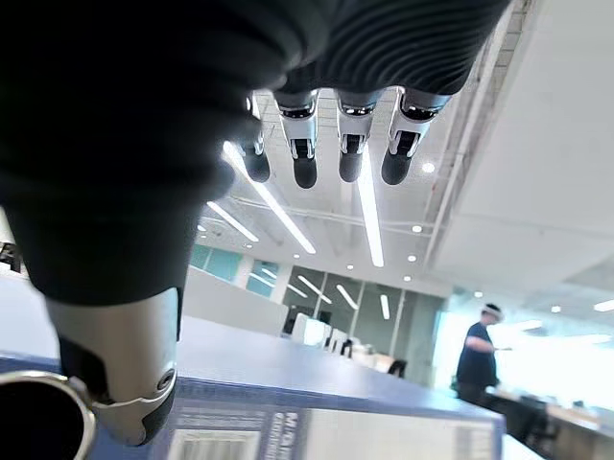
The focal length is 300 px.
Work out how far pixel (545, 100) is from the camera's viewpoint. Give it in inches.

58.4

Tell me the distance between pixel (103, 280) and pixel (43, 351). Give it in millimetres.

57

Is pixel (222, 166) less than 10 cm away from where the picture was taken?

Yep.

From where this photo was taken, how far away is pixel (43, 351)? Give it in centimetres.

9.5

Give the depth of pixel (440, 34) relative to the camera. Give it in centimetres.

6.9

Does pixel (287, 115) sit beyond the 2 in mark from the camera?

Yep.

